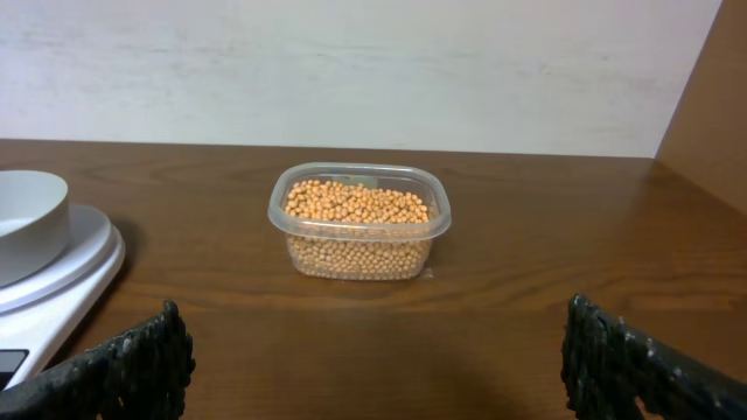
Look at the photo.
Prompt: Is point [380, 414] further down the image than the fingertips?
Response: Yes.

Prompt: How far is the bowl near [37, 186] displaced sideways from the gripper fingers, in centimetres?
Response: Approximately 28.5 centimetres to the left.

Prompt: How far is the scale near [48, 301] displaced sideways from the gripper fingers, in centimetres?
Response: Probably 23.9 centimetres to the left.

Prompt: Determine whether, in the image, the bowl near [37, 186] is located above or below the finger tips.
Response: In the image, the bowl near [37, 186] is above the finger tips.

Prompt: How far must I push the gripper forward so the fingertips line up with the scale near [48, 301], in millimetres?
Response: Roughly 150 millimetres.

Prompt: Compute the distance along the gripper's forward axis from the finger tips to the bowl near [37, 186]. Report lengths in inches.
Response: 8.9 inches forward.

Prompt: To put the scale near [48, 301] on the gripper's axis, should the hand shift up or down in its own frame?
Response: Move the gripper down.

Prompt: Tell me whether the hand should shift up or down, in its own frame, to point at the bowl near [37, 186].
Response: Move the gripper down.

